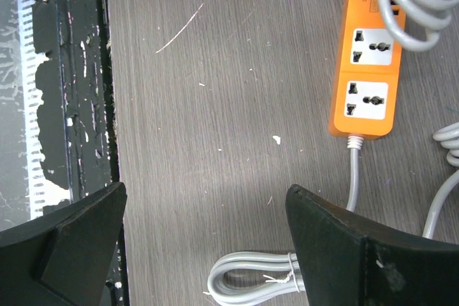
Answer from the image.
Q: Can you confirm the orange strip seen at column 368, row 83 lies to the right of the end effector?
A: yes
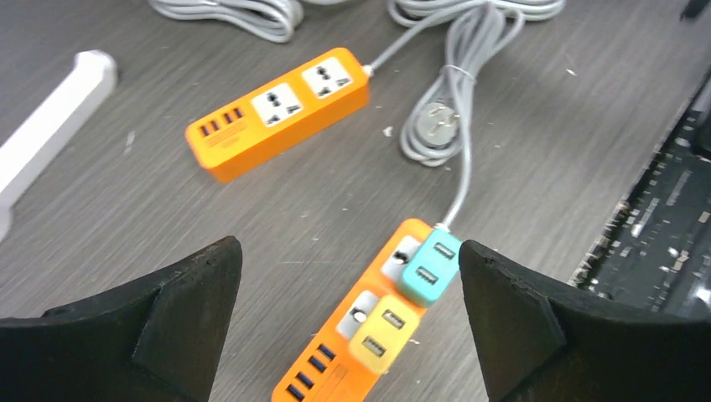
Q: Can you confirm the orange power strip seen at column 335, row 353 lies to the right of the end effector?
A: no
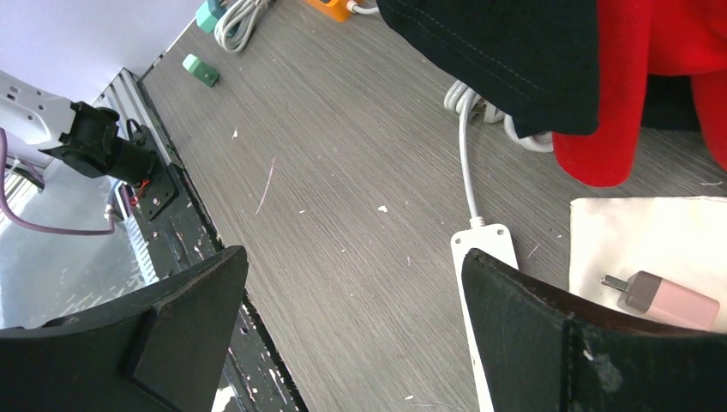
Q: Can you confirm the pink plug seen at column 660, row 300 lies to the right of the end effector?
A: yes
